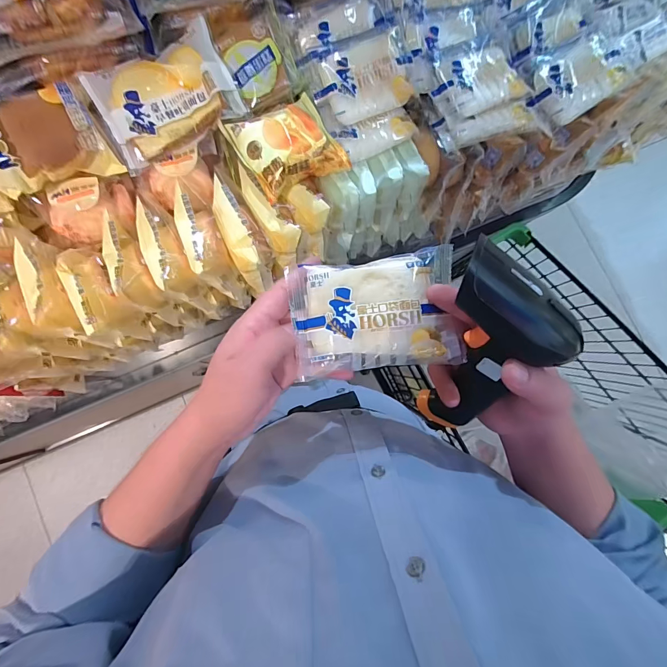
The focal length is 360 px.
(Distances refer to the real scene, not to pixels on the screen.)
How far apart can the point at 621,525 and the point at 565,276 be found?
0.56 m

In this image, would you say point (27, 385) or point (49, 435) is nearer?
point (27, 385)

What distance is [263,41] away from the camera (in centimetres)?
36.6

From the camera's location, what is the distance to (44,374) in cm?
42.3

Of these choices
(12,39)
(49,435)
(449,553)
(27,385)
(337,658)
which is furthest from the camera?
(49,435)

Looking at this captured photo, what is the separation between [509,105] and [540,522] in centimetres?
43.0

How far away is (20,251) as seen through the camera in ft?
1.21

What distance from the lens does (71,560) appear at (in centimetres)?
27.1

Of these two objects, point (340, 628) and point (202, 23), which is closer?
point (340, 628)

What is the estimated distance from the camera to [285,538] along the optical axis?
9.88 inches

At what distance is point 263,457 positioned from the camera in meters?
0.33

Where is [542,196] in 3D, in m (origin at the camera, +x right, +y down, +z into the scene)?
(0.446, -0.296, 0.798)

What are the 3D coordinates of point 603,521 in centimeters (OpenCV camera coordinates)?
(22.7, 15.8, 32.2)

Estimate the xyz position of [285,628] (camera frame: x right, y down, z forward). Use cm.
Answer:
(-2.5, 15.3, 19.2)

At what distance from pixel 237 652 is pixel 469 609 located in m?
0.12

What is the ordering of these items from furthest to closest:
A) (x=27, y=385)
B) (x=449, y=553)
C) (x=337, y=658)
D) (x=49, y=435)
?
(x=49, y=435)
(x=27, y=385)
(x=449, y=553)
(x=337, y=658)

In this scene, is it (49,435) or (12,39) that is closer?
(12,39)

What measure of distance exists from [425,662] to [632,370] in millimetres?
820

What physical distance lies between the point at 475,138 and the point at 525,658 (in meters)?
0.45

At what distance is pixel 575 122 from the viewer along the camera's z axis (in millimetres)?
442

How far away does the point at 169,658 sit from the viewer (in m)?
0.18

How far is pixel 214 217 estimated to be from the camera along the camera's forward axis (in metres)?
0.40

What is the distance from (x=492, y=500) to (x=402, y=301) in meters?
0.18
